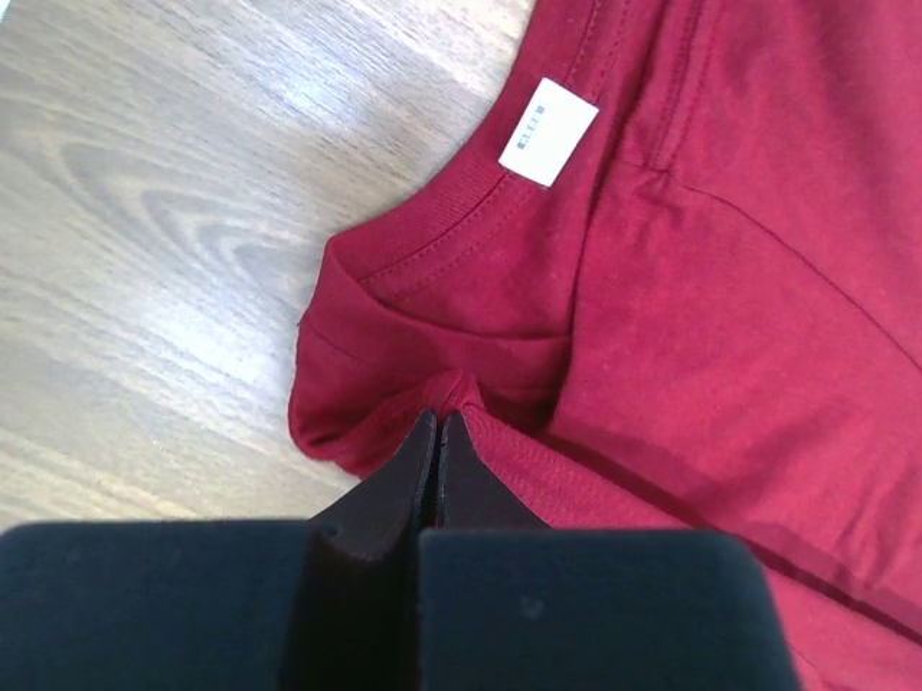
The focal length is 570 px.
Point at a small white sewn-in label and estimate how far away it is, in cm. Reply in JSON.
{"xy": [555, 121], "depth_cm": 15.9}
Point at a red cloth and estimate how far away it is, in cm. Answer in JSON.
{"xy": [670, 337], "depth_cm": 19.5}
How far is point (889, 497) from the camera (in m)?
0.239
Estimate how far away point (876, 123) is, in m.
0.185
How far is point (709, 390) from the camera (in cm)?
20.5
